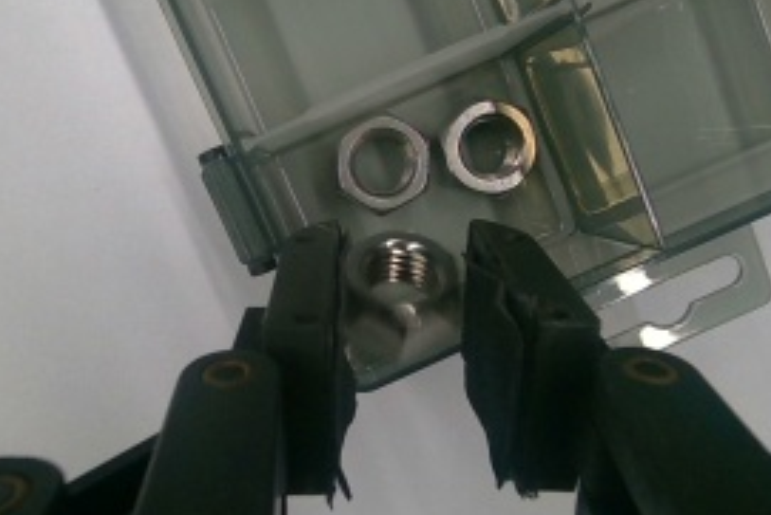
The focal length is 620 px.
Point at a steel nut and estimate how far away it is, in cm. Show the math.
Location: (385, 129)
Edge pixels: (384, 118), (384, 211)
Apparent span = 211 - 118 = 93 px
Real span: about 2.0 cm
Distance from the camera = focal length * real span / apparent span = 620 * 2.0 / 93 = 13.3 cm
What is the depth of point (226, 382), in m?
0.068
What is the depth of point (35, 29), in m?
0.141
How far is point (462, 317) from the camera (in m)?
0.095
